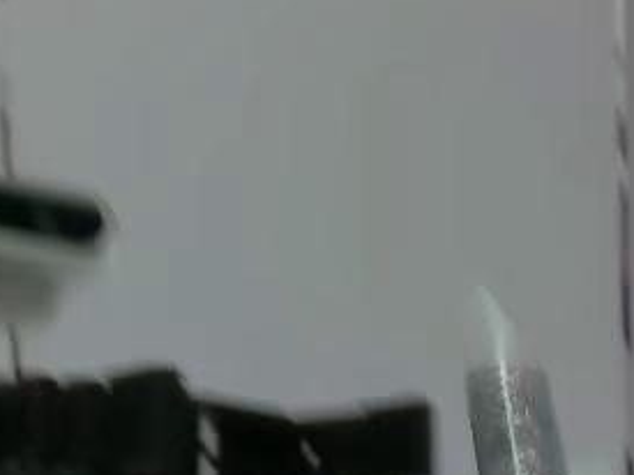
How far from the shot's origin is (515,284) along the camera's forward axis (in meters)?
0.92

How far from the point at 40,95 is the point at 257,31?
14.1 centimetres

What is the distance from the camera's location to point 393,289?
2.963ft

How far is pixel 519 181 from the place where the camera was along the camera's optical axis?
919mm

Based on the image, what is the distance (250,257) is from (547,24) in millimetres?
248

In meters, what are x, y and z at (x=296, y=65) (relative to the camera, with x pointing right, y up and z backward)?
(-0.013, 0.109, -0.880)

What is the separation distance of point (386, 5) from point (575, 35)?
0.13 metres

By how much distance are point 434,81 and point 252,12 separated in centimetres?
12.7

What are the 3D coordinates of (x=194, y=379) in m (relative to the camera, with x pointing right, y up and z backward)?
(-0.077, -0.089, -0.876)

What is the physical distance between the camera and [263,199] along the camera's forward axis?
0.88 meters

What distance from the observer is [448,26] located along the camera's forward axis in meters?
0.90

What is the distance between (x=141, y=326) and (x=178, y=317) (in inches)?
0.94

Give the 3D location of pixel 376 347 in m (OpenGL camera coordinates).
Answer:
(0.039, -0.071, -0.903)

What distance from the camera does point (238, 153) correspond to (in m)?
0.87

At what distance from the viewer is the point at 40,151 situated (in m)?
0.84

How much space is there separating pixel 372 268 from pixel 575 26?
0.21 metres

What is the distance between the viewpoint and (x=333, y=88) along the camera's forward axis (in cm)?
88.6

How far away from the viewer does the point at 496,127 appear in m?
0.91
